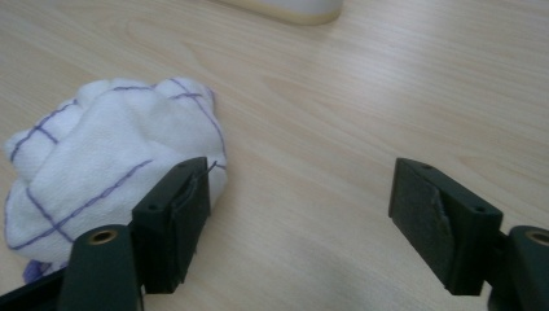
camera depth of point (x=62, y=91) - 212 mm
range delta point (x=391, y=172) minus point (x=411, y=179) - 81 mm
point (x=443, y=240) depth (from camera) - 74 mm
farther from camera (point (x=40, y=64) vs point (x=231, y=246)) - point (x=40, y=64)
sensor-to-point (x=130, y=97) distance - 126 mm
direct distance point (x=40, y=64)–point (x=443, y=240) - 301 mm
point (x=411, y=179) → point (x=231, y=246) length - 95 mm
